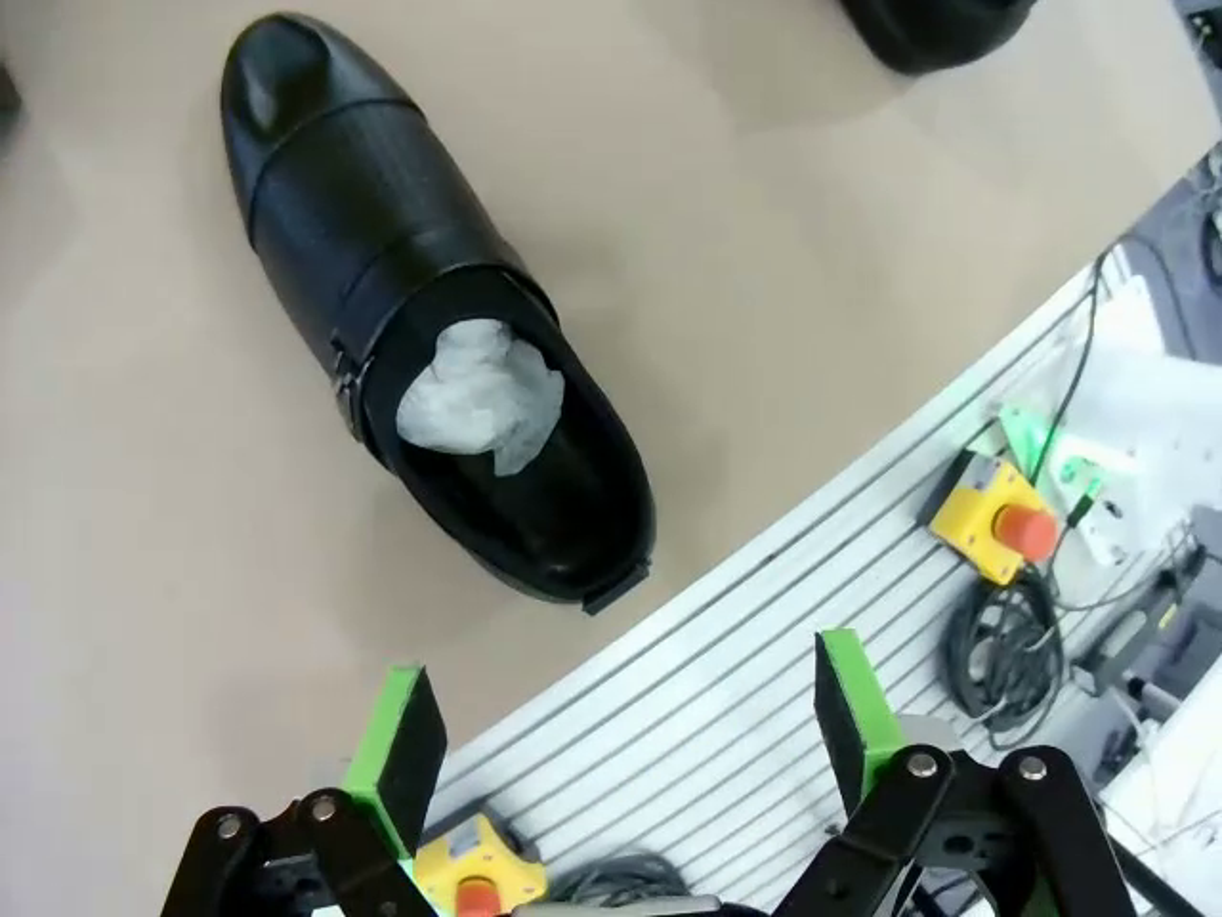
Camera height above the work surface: 0.305 m
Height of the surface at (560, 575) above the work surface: 0.083 m
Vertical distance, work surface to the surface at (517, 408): 0.069 m
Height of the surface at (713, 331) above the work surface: 0.000 m
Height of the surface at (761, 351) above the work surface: 0.000 m
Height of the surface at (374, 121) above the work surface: 0.050 m
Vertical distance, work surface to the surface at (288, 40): 0.034 m
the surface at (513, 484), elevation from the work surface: 0.062 m
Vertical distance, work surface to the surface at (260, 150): 0.040 m
